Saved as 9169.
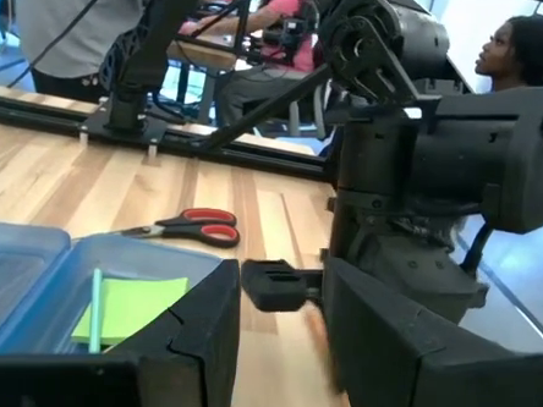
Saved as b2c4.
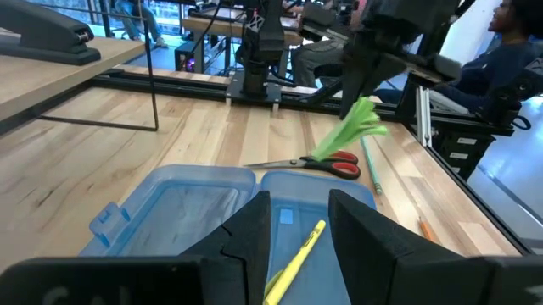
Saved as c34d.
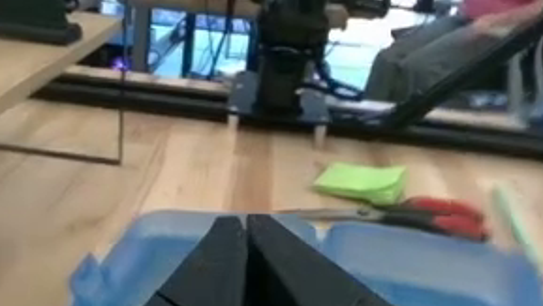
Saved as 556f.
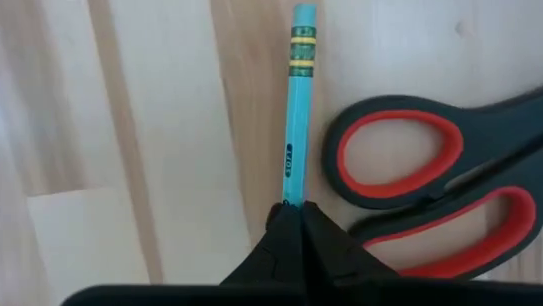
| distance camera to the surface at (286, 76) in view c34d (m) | 0.75 |
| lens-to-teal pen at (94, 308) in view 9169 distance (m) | 0.29 |
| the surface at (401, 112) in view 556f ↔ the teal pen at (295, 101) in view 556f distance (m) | 0.04 |
